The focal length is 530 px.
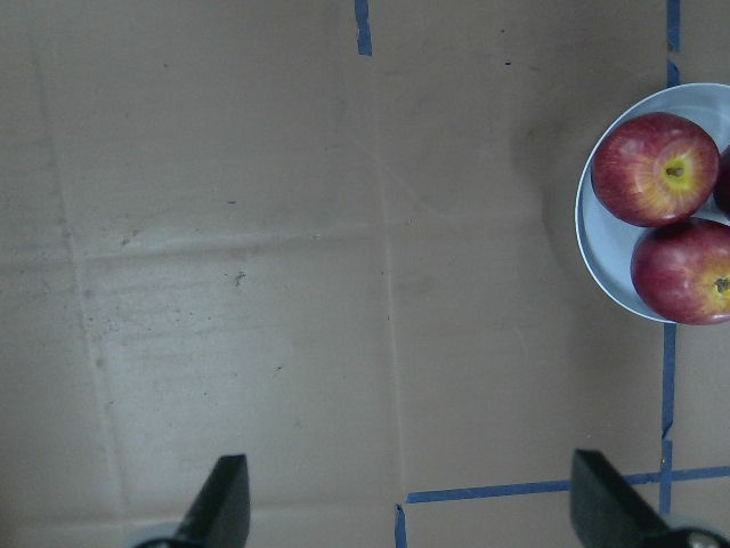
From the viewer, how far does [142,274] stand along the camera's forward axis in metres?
0.429

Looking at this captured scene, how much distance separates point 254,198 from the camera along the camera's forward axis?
420mm

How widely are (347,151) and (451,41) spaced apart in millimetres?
113

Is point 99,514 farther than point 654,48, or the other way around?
point 99,514

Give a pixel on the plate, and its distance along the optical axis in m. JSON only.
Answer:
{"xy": [599, 247], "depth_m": 0.421}

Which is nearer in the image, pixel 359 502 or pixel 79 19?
pixel 79 19

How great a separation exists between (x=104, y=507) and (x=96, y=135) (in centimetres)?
31.7

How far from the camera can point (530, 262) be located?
1.414ft

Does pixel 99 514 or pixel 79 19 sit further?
pixel 99 514

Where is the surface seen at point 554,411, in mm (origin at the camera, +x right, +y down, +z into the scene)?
(162, 116, 455)

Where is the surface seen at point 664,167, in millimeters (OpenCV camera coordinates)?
(196, -72, 348)

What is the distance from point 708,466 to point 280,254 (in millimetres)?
418

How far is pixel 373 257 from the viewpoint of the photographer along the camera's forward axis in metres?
0.429

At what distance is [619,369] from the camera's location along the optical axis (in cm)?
44.8

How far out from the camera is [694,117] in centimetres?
40.1

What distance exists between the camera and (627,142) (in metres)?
0.355

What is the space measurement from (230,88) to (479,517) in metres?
0.419

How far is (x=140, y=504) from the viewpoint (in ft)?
1.517
